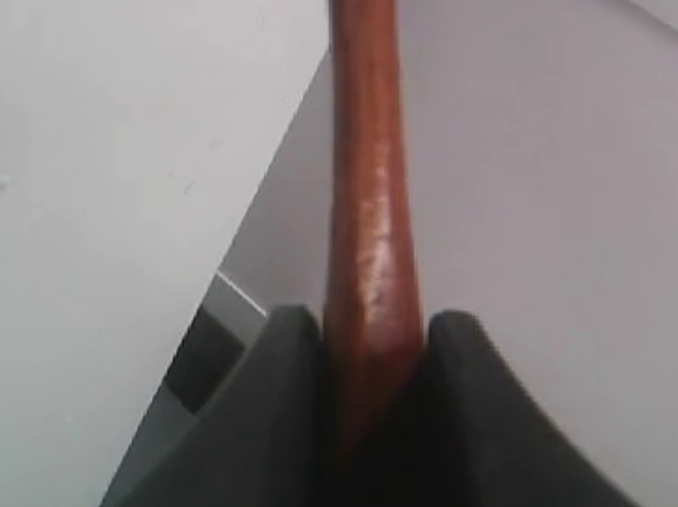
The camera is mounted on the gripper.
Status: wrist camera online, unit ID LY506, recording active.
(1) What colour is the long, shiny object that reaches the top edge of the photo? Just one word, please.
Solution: Brown
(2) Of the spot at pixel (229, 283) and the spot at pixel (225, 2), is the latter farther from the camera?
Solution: no
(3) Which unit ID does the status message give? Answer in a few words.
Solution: Unit ID LY506
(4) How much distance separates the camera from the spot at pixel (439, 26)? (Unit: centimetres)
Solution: 80.8 centimeters
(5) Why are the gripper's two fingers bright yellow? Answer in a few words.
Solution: They're dark, nearly black, not yellow.
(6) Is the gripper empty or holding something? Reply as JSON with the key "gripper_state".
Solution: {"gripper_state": "holding something"}
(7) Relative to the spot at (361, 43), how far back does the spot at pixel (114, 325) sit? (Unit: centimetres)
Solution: 35.9 centimeters
